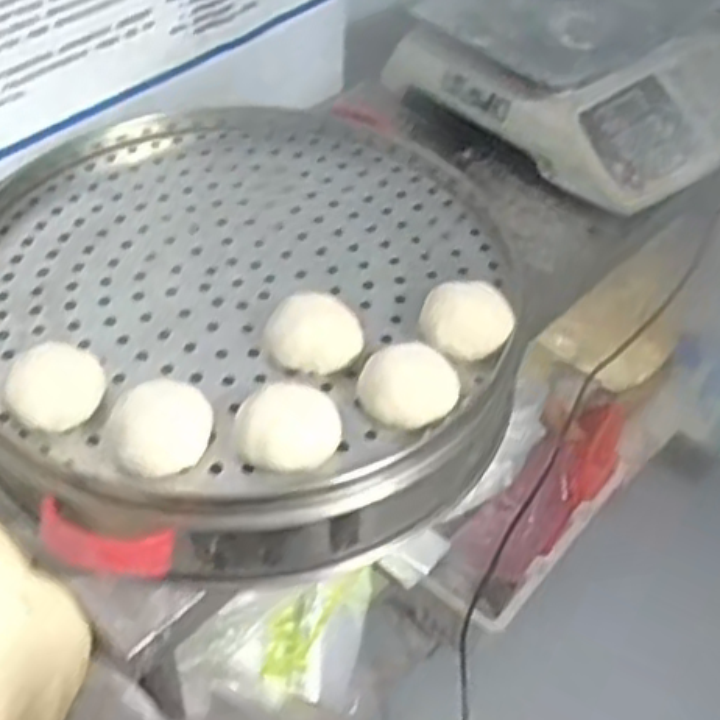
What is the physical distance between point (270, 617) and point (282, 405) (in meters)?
0.373

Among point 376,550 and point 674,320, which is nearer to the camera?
point 376,550

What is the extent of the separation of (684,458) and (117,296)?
1150 mm

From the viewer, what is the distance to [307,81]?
3.619 feet

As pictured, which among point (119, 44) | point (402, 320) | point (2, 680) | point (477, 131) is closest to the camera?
point (2, 680)

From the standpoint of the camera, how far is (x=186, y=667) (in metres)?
0.901

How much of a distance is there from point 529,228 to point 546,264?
5.7cm

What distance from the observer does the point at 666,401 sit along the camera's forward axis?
1.565 metres

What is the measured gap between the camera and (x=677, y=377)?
153.2 cm

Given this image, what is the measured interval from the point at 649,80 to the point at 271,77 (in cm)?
41.9

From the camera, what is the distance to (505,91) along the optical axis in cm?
102.6

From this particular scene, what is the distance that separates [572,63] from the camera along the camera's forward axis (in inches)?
41.18

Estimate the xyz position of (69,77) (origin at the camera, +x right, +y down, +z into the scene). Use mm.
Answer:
(-268, -261, 863)

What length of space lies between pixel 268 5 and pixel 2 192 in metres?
0.346

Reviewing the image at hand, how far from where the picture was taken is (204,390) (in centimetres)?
72.9

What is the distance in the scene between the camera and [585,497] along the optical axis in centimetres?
139.5

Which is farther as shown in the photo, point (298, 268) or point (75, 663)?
point (298, 268)

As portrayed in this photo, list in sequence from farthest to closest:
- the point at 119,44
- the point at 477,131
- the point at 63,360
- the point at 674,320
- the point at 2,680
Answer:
1. the point at 674,320
2. the point at 477,131
3. the point at 119,44
4. the point at 63,360
5. the point at 2,680

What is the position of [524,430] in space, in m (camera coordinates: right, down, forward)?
(0.198, 0.085, 1.166)

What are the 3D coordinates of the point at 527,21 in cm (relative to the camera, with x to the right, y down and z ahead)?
(19.0, -38.6, 108.7)

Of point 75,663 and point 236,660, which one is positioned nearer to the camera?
point 75,663

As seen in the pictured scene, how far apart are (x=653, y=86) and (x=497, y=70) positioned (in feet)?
0.596

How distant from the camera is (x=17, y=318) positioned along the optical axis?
30.24 inches
